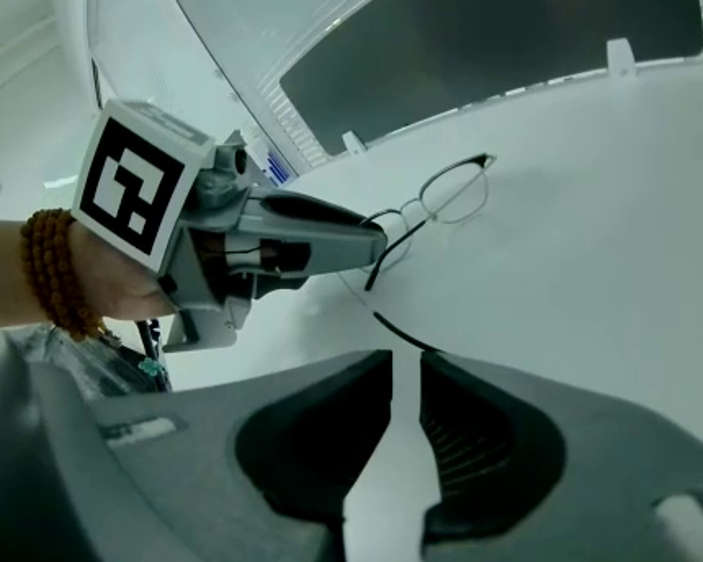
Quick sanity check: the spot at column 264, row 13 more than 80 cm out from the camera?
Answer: no
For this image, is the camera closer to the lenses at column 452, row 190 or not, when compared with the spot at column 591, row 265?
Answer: no
